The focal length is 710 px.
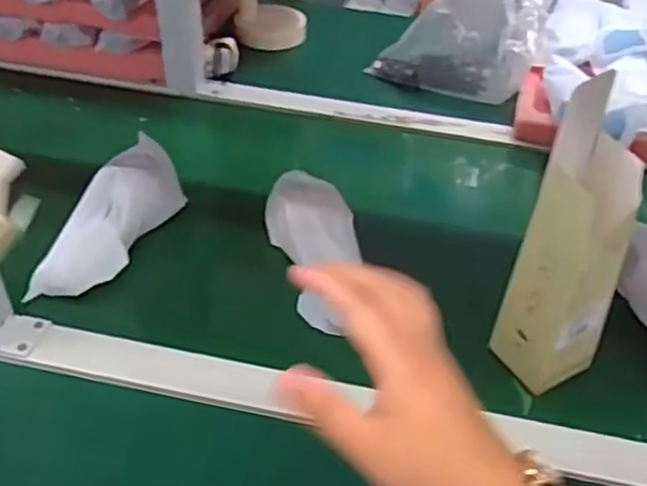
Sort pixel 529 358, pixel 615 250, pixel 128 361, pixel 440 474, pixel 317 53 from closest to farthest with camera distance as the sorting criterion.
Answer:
pixel 440 474
pixel 615 250
pixel 529 358
pixel 128 361
pixel 317 53

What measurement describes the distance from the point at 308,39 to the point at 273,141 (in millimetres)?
167

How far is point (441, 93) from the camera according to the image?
3.117ft

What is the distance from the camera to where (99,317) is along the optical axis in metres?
0.652

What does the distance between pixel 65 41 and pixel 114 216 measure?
389mm

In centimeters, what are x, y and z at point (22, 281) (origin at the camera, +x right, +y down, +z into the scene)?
(-25.6, 3.4, 61.6)

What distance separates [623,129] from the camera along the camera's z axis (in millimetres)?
774

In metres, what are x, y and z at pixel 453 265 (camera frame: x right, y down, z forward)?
(0.169, 0.030, 0.907)

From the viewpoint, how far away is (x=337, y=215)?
25.13 inches

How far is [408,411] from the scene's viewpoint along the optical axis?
0.311 m

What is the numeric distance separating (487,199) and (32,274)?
0.637 meters

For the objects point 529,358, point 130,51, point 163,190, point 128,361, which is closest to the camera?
point 529,358

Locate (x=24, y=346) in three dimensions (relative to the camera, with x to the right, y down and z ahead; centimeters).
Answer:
(-23.6, 8.3, 56.9)

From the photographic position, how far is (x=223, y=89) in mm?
916

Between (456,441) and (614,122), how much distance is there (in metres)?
0.581

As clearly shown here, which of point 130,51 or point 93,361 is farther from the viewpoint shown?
point 130,51

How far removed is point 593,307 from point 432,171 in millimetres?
534

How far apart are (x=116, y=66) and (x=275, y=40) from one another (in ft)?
0.785

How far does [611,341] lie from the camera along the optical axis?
2.243ft

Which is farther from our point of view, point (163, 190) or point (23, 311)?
point (163, 190)

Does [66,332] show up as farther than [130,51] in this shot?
No

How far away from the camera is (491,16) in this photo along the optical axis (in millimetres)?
868

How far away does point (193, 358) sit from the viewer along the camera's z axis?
0.610 m
